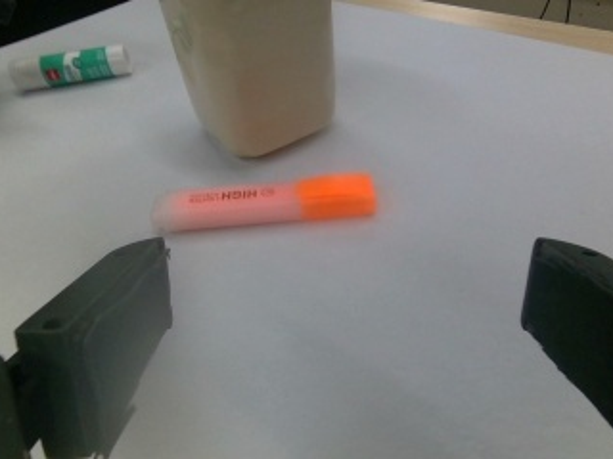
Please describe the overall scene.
A pale tabletop is seen from a gripper-mounted camera, with a dark finger on each side of the view. An orange-capped highlighter lies on the surface in front of a beige container. A white and green tube, resembling a glue stick, lies farther back on the left.
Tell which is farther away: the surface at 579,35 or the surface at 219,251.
surface at 579,35
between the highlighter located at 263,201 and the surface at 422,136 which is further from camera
surface at 422,136
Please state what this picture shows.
The picture shows a highlighter lying on a pale table between two dark gripper fingers, with a beige container and a white and green tube behind it.
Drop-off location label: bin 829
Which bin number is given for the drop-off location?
The drop-off location is bin 829.
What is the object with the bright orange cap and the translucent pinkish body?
It is a highlighter pen.
